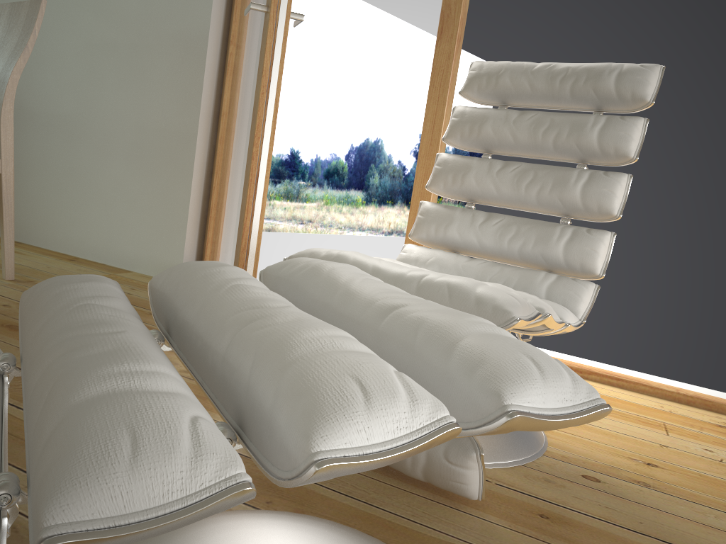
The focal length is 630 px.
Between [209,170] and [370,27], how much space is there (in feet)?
66.8

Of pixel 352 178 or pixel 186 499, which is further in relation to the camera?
pixel 352 178

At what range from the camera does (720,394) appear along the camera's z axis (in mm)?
1977

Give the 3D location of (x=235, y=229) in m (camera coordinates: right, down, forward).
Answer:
(-0.43, -0.08, 2.10)

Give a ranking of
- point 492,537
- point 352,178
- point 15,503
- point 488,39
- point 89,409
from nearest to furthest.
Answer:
1. point 89,409
2. point 15,503
3. point 492,537
4. point 488,39
5. point 352,178

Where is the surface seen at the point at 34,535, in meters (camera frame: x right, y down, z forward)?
(-0.19, 0.16, 0.36)

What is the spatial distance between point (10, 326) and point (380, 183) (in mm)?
22166

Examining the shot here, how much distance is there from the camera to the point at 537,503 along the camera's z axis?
1191 mm

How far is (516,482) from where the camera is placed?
127 cm

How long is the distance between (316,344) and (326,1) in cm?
2103

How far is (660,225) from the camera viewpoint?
203 centimetres

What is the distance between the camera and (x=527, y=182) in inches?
66.4

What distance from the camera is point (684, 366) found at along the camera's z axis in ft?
6.62

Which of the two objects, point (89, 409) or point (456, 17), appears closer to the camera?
point (89, 409)

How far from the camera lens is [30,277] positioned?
2404mm

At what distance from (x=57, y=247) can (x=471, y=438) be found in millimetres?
2533

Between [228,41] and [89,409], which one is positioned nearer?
[89,409]

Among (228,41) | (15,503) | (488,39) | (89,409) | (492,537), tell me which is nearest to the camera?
(89,409)

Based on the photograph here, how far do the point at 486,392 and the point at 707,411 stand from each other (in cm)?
178

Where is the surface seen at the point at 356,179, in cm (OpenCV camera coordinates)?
(-24, -265, 2261)

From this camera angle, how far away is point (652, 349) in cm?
206

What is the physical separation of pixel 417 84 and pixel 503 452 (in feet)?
78.9

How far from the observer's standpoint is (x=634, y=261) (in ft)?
6.77
